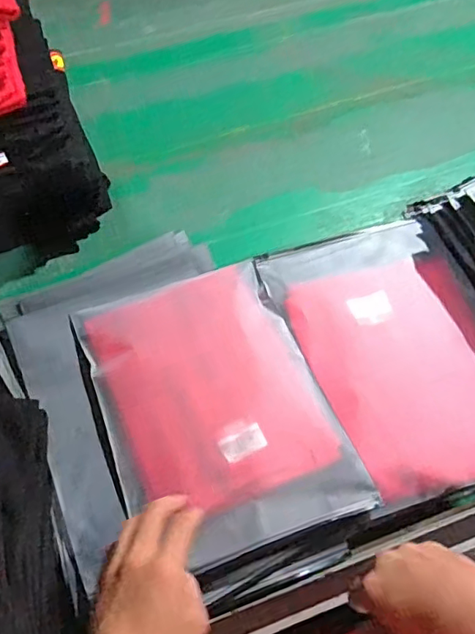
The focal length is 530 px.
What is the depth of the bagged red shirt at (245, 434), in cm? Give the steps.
Edge pixels: (169, 286), (269, 541)
Physical size ≈ 31.6 cm
Size in the image = √((269 − 169)² + (541 − 286)²) = 274 px
Distance = focal length × physical size / size in the image = 530 × 31.6 / 274 = 61.1 cm
